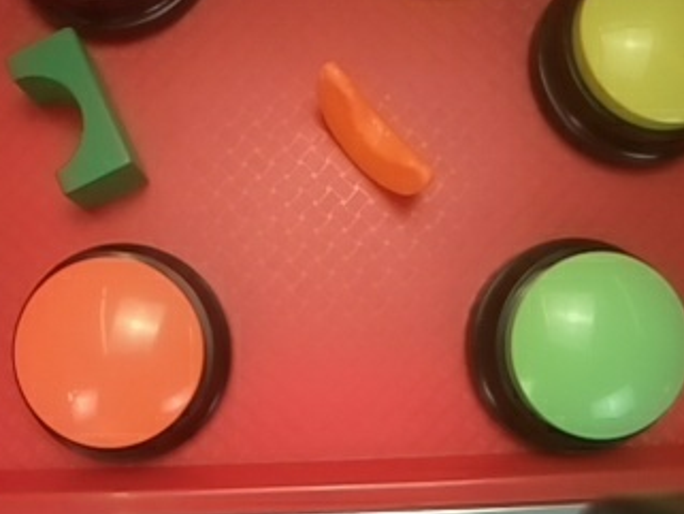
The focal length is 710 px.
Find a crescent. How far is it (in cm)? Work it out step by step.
Location: (376, 133)
Endpoints: (318, 84), (418, 195)
Span in pixels = √((418 - 318)² + (195 - 84)²) = 149 px
True span ≈ 6.2 cm
Distance = focal length · true span / span in pixels = 710 · 6.2 / 149 = 29.5 cm
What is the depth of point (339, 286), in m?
0.296
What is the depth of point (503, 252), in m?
0.297
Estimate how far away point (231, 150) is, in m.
0.298
